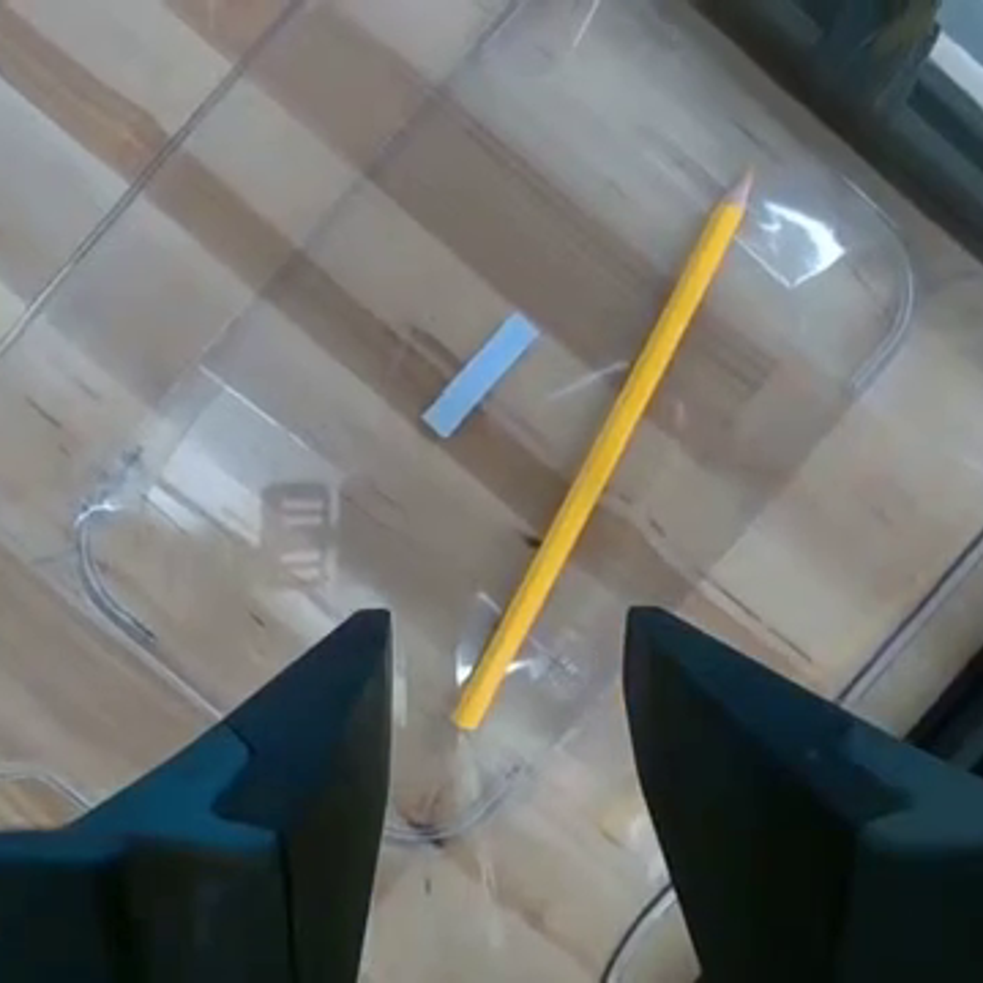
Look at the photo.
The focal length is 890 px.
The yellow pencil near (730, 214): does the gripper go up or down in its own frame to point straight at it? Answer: up
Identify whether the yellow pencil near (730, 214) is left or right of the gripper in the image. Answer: right
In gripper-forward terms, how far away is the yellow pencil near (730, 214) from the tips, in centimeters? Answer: 17 centimeters
